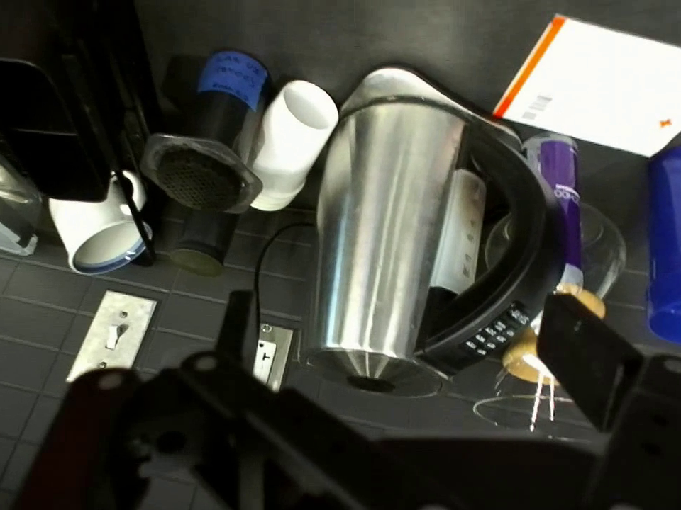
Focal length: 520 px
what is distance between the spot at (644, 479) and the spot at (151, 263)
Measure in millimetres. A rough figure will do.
571 mm
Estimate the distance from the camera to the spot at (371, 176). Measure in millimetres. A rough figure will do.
431 mm
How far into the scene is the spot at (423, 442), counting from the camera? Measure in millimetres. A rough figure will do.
95 mm
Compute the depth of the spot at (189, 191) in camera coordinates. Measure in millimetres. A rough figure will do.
413 mm
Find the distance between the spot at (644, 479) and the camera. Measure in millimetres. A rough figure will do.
78 mm
